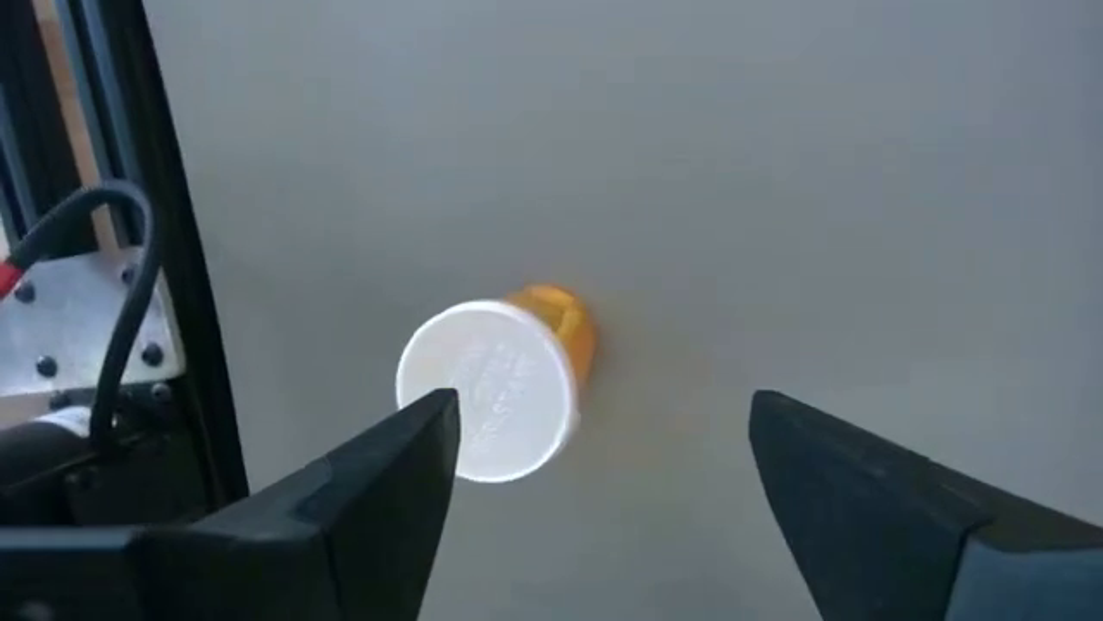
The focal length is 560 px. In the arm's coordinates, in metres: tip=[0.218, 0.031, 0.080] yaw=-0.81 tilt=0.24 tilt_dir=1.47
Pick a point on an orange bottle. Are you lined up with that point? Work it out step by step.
Orange bottle: pixel (500, 383)
Where the gripper would land: (625, 329)
Gap right in the image ≈ -0.028 m
Gap up in the image ≈ -0.003 m
Image right, in the arm's axes = (cos(yaw), sin(yaw)) = (cos(-0.81), sin(-0.81)) = (0.689, -0.724)
Image up, in the arm's axes = (-sin(yaw), cos(yaw)) = (0.724, 0.689)
Move = gap right × image right + gap up × image up = -0.028 × (0.689, -0.724) + (-0.003) × (0.724, 0.689) = (-0.021, 0.018) m
Target = tip + move = (0.218, 0.031) + (-0.021, 0.018) = (0.197, 0.049) m
Length of the move = √((-0.021)² + 0.018²) = 0.028 m
Lined up (within 0.02 m)? 0.028 ≥ 0.02, so no
